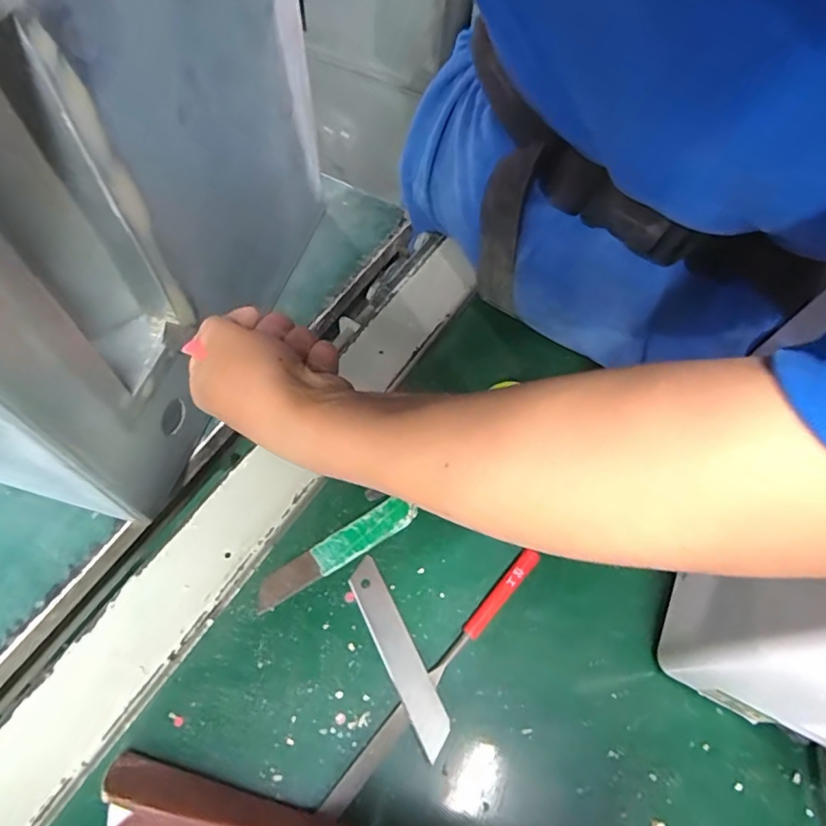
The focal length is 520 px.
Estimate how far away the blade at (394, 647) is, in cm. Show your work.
Edge pixels: (358, 564), (442, 747)
True span ≈ 10.8 cm
Apparent span = √((442 - 358)² + (747 - 564)²) = 201 px
Distance from the camera = focal length × true span / apparent span = 520 × 10.8 / 201 = 27.9 cm
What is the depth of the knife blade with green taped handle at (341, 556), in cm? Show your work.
Edge pixels: (257, 604), (410, 504)
True span ≈ 10.7 cm
Apparent span = √((410 - 257)² + (604 - 504)²) = 183 px
Distance from the camera = focal length × true span / apparent span = 520 × 10.7 / 183 = 30.4 cm
